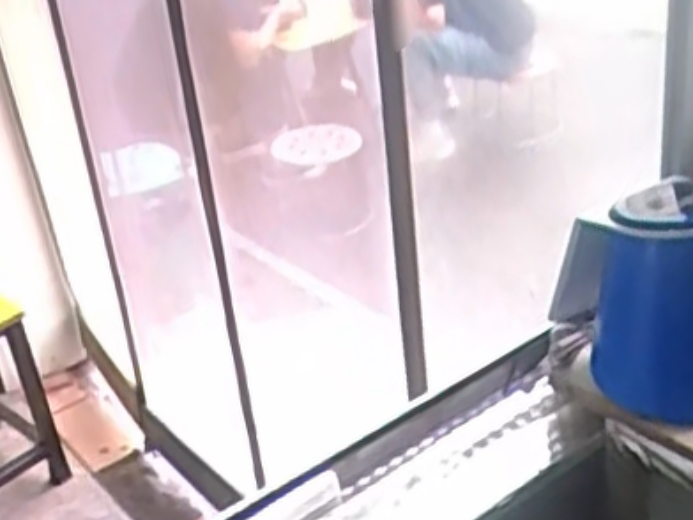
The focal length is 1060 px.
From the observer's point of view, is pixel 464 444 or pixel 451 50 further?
pixel 451 50

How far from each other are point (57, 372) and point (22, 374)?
0.164 m

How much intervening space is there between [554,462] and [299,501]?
146 mm

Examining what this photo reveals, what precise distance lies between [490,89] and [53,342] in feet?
3.937

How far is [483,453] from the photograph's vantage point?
23.38 inches

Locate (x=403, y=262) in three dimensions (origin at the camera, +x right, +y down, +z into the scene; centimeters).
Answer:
(5.4, 0.2, 98.9)

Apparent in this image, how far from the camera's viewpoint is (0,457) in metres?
2.231

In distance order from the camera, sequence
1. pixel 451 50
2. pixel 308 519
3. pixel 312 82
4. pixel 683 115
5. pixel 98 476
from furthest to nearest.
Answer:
1. pixel 312 82
2. pixel 451 50
3. pixel 98 476
4. pixel 683 115
5. pixel 308 519

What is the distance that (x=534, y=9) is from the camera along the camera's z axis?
232.7cm

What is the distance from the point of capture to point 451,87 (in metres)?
2.503

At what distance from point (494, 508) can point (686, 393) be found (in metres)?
0.120

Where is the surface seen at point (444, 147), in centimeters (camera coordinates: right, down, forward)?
(26.1, -29.9, 282.5)

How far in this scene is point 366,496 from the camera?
574 millimetres

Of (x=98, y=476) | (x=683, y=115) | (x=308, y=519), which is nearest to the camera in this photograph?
(x=308, y=519)

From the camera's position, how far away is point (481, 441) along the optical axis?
60.3 cm

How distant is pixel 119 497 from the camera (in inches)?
83.13

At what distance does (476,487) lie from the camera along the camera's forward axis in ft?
1.896

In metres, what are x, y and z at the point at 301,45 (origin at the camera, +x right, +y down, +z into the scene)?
(-0.110, -0.526, 2.596)

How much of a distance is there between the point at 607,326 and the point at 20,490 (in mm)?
1682

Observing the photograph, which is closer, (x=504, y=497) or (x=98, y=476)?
(x=504, y=497)

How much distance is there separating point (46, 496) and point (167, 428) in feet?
0.853

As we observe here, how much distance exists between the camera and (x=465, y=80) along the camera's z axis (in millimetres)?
2535
